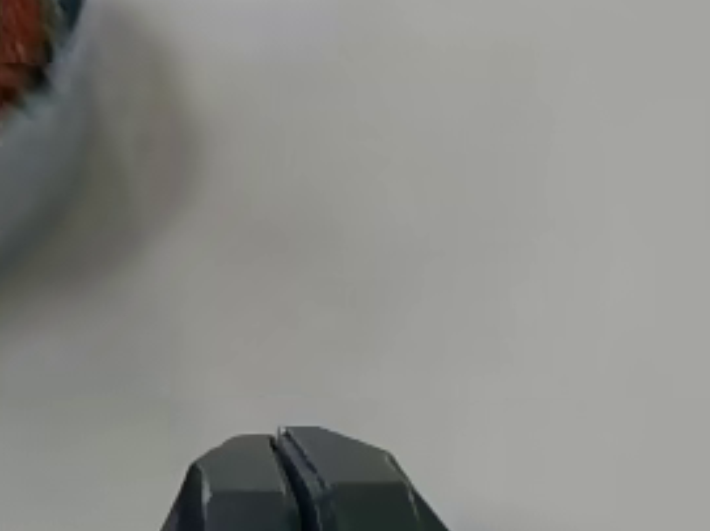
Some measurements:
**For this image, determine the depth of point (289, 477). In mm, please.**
83 millimetres

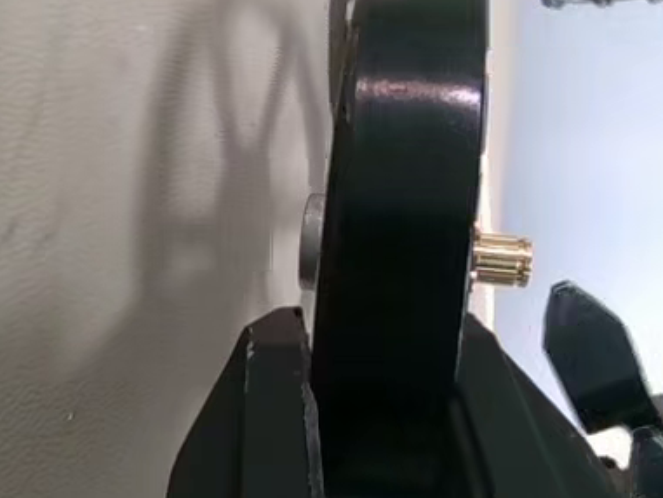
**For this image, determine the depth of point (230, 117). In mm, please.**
159 millimetres

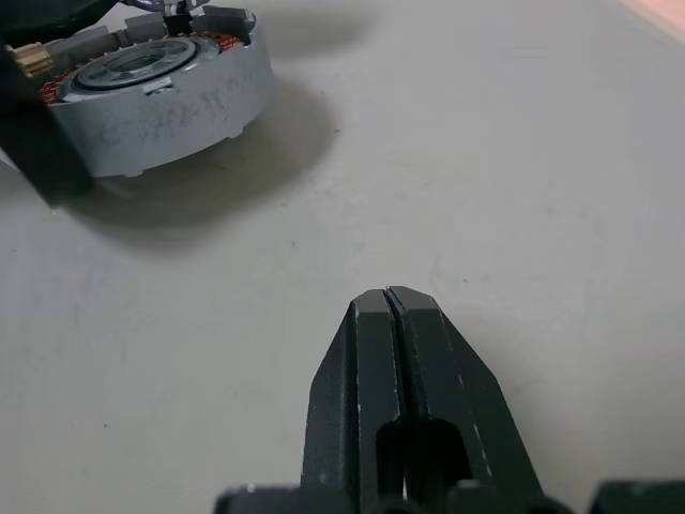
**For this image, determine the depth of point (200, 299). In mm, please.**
134 millimetres

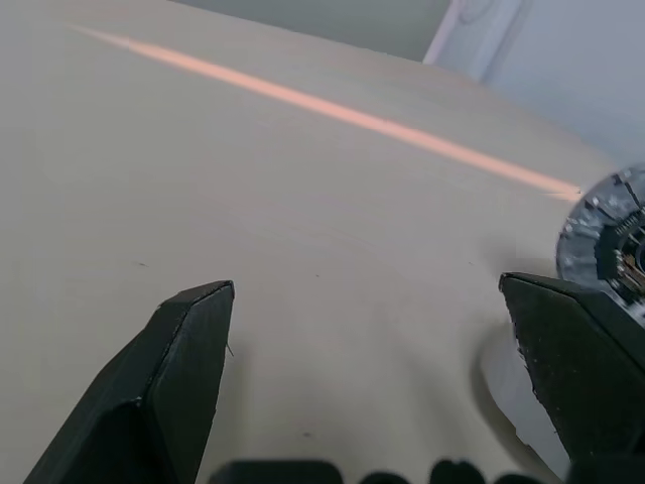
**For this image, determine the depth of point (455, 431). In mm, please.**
154 millimetres

